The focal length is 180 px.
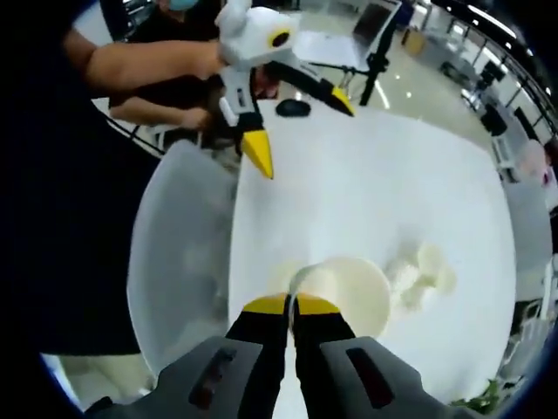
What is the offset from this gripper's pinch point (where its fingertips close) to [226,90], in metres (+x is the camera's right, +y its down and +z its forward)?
(-0.074, -0.178, 0.022)

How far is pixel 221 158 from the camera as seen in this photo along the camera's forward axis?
1.111 m

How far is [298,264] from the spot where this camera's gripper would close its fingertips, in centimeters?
22.3

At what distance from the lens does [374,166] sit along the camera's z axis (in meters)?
0.422

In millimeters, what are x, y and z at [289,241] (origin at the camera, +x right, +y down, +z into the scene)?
(3, 58, 360)

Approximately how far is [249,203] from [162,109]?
51.2cm

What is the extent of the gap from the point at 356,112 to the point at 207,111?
0.523 m

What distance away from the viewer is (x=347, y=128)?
0.462 meters

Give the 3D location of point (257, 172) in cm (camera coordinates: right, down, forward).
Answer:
(-7.0, -9.0, 41.1)

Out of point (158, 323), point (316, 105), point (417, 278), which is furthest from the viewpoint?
point (316, 105)

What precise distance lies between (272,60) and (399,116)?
1.801 feet

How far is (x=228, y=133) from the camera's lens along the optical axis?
0.737m

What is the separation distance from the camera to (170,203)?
10.48 inches

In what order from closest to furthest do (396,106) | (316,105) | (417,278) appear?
(417,278) → (316,105) → (396,106)

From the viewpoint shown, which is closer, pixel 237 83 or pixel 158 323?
pixel 237 83

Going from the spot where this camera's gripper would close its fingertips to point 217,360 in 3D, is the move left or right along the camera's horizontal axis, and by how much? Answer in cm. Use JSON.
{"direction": "left", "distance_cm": 3.5}

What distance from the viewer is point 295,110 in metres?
0.462

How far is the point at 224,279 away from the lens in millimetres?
381

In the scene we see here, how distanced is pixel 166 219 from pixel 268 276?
214mm

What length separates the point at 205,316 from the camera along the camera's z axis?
32.2 cm

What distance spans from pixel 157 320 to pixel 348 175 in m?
0.497

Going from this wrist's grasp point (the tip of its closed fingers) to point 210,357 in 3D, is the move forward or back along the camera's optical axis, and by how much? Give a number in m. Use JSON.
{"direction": "back", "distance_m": 0.084}

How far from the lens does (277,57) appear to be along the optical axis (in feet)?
0.518

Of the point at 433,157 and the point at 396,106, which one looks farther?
the point at 396,106

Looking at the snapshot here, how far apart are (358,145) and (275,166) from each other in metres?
0.228

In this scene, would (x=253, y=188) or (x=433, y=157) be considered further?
(x=433, y=157)

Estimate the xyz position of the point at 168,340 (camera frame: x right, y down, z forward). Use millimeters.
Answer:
(-222, 239, 224)
